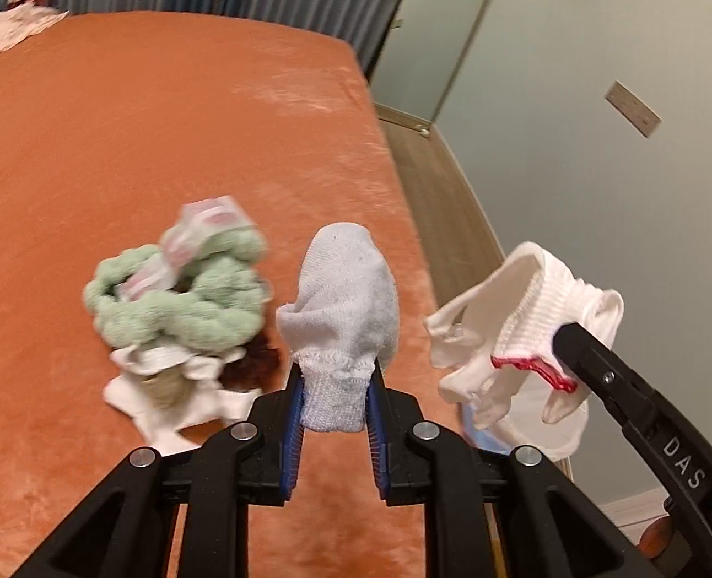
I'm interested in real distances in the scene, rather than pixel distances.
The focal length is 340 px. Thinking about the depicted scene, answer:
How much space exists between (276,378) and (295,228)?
20.9cm

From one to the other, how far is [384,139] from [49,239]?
0.662m

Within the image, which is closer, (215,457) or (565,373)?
(215,457)

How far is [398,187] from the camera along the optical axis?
1.982ft

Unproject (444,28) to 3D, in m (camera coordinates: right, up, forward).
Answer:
(0.558, 1.536, 1.527)

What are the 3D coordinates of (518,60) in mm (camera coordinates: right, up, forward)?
(823, 1108, 1247)

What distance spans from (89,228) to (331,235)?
38.1 centimetres

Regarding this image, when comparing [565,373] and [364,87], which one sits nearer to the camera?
[565,373]

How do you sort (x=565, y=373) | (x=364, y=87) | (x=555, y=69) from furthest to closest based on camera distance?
(x=555, y=69) > (x=364, y=87) > (x=565, y=373)

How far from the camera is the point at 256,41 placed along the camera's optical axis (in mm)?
857

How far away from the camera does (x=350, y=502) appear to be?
270 mm

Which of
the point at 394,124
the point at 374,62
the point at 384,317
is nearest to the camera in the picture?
the point at 384,317

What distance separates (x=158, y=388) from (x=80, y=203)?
0.315m

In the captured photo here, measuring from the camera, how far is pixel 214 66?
2.171 feet

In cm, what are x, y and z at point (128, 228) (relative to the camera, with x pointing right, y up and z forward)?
(-27.9, 7.2, 34.4)

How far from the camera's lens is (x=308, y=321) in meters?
0.098

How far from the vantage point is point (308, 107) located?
66.4 cm

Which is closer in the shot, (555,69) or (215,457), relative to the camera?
(215,457)

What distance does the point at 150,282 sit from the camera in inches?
10.09

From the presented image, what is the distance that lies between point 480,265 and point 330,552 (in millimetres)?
1326

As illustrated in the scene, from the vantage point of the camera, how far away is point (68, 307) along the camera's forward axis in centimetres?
26.2

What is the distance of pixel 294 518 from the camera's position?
244 mm

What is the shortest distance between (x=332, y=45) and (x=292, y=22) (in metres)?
0.683
